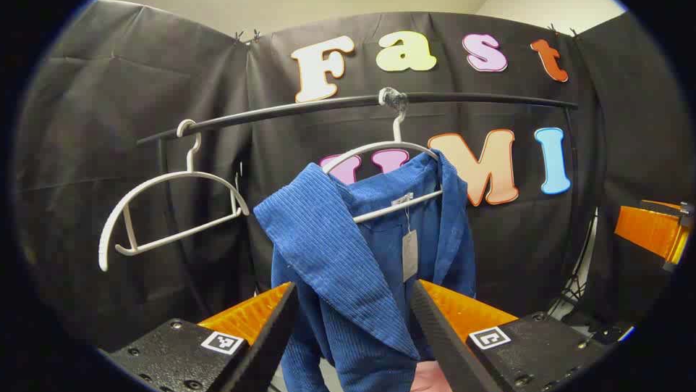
Looking at this photo, what's the depth of the blue corduroy shirt at 352,278?
It's 18.1 centimeters away.
Can you measure the blue corduroy shirt at 352,278 to the black rail at 468,97?
Roughly 34.3 centimeters in a straight line.
How big is the depth gap between the spot at pixel 374,238 and the spot at pixel 306,236?
Around 12.6 centimeters deeper.
The spot at pixel 349,309 and the spot at pixel 459,44: distance?
Straight line: 105.4 centimeters.
Is the black rail at 468,97 at a shallower depth than the spot at pixel 349,309?
no
Is distance camera to the spot at pixel 408,251 smaller than 50 centimeters?
yes
Depth reading at the spot at pixel 242,322?
The spot at pixel 242,322 sits about 8.9 centimeters away.
